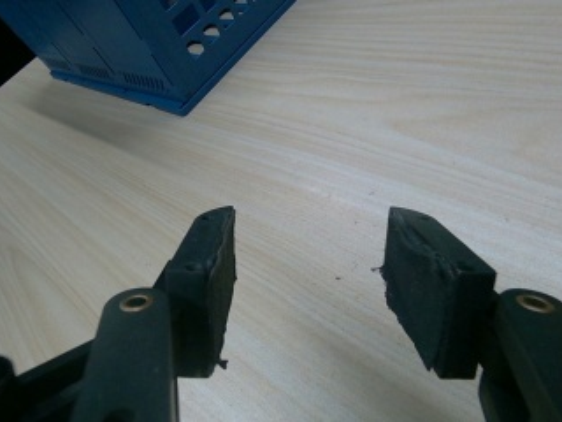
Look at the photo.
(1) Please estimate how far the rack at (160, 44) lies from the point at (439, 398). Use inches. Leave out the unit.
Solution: 9.5
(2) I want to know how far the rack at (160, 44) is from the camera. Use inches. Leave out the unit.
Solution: 9.5
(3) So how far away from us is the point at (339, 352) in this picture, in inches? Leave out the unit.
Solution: 5.6
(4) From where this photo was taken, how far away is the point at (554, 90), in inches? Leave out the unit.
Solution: 6.9
